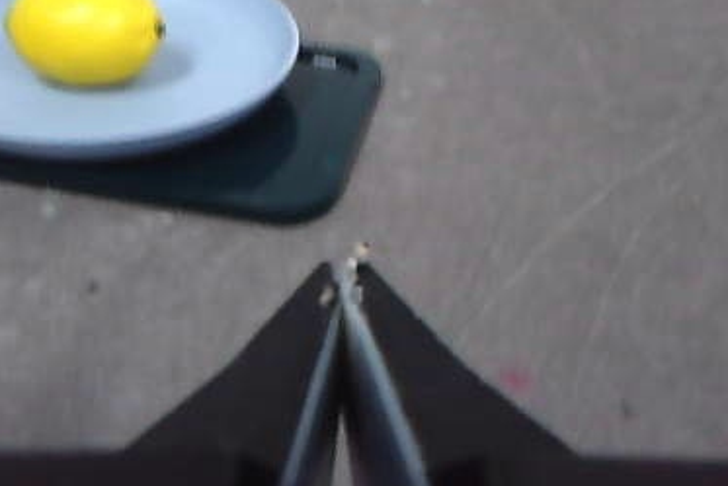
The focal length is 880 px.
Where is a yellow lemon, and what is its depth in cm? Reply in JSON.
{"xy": [88, 26], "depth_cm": 41.4}
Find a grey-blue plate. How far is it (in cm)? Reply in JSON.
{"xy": [221, 67], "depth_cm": 46.7}
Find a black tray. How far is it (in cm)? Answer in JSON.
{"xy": [291, 161], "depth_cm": 40.8}
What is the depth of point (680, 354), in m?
0.323
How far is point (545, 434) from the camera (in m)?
0.083
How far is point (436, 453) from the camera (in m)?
0.079
